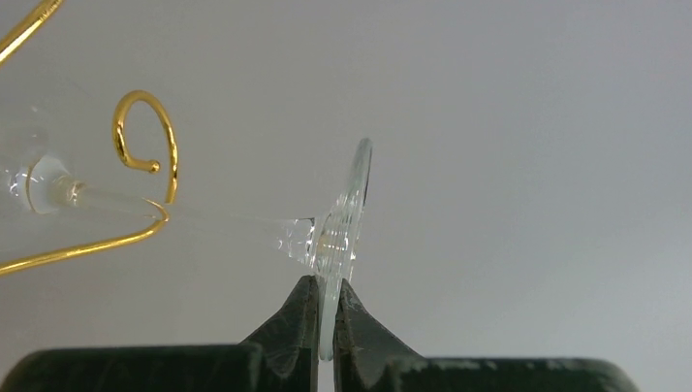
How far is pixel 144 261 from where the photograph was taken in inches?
12.08

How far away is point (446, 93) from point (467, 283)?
0.523 feet

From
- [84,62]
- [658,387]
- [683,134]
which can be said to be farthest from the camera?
[84,62]

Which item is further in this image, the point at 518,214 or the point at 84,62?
the point at 84,62

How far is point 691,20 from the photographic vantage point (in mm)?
372

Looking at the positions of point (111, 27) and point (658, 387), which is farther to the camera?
point (111, 27)

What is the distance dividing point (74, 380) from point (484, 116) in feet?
1.181

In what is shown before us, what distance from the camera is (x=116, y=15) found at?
1.313 feet

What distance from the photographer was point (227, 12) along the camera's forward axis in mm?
394

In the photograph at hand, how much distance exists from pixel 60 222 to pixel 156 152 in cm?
9.1

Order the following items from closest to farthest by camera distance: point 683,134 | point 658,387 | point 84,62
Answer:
1. point 658,387
2. point 683,134
3. point 84,62

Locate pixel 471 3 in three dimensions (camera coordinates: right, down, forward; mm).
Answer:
(112, -172, 386)

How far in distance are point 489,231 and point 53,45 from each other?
1.407 feet

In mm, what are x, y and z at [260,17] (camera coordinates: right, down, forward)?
(-79, -163, 390)

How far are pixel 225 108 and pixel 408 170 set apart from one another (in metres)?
0.165

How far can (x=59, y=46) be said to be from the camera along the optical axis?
1.284 ft

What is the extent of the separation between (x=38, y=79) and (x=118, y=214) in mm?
173

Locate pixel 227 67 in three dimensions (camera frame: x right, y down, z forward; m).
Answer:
(-0.106, -0.114, 0.375)

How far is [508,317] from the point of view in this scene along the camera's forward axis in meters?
0.306

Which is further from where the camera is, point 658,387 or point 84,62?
point 84,62

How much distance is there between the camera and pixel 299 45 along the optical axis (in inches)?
14.91

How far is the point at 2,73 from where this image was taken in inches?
15.07

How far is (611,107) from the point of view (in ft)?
1.166
